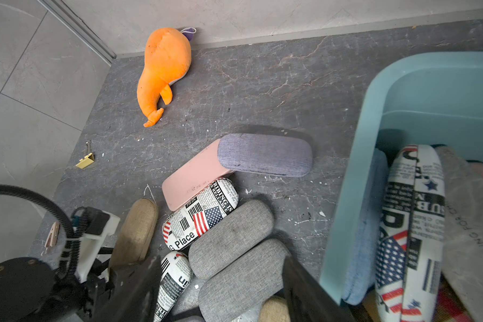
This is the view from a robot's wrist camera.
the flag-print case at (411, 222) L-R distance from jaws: 15.3 cm to the right
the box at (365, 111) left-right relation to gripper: Right
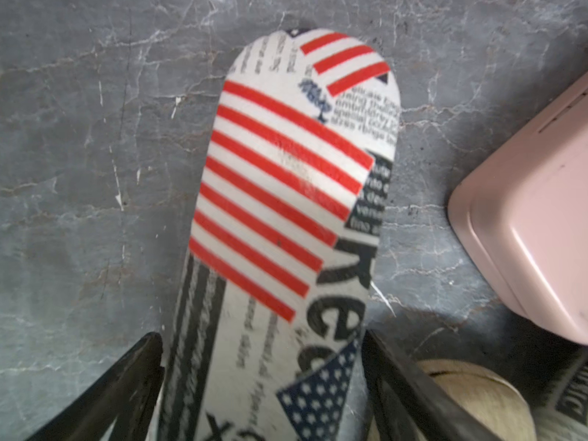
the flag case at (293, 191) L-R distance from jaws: 0.8 cm to the right
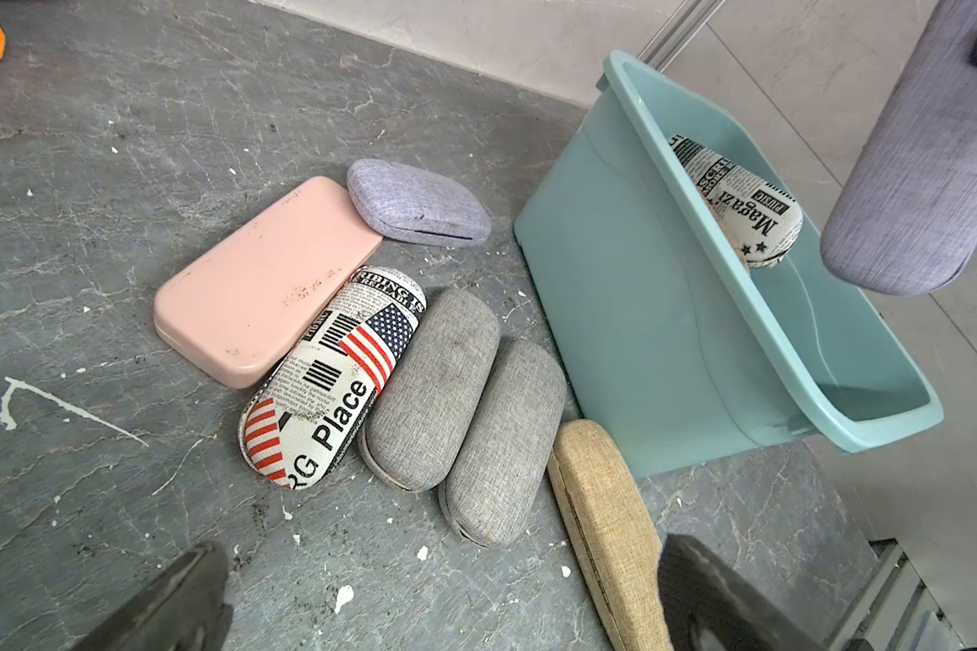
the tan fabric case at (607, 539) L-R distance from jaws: 10.9 cm to the right
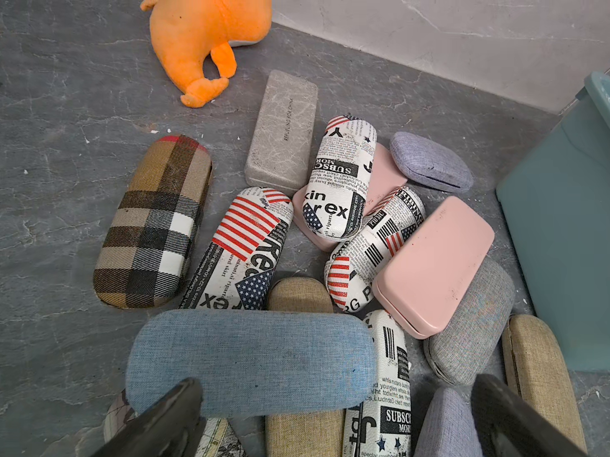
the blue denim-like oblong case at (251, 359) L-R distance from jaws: 5.5 cm to the left
